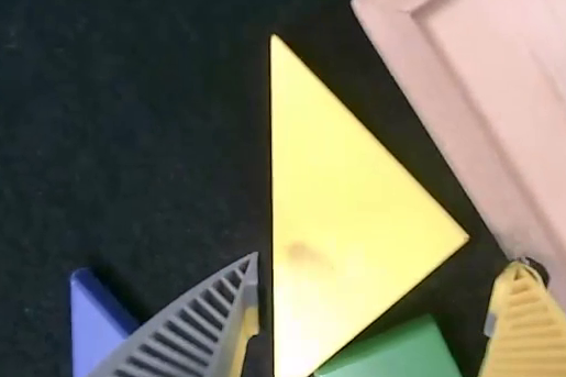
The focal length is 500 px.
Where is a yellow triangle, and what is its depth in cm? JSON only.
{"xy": [361, 232], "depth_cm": 12.6}
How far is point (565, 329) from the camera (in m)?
0.095
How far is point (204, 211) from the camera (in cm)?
13.8
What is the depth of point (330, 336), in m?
0.133
